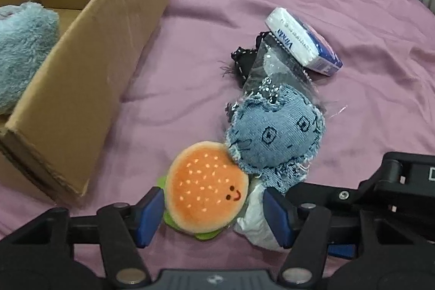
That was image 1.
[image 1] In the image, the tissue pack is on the right.
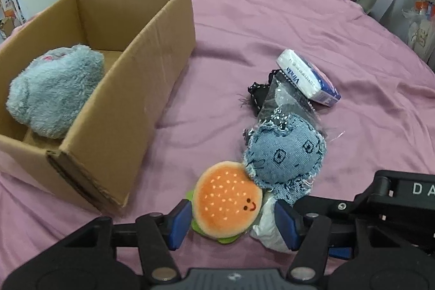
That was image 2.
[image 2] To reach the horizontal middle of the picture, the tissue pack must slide left.
